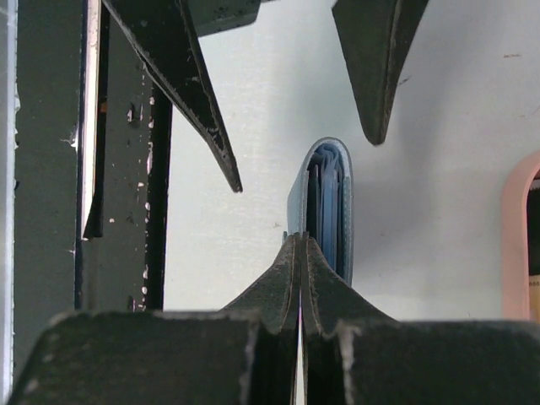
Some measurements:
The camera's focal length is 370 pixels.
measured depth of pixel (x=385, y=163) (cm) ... 24.6
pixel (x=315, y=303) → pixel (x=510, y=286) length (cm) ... 19.1
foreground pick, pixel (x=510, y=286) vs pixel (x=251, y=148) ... pixel (x=510, y=286)
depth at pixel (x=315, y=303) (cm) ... 8.1
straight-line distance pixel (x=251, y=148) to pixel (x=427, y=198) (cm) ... 13.0
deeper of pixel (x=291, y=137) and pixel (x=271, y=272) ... pixel (x=291, y=137)
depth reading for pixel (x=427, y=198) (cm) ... 24.1
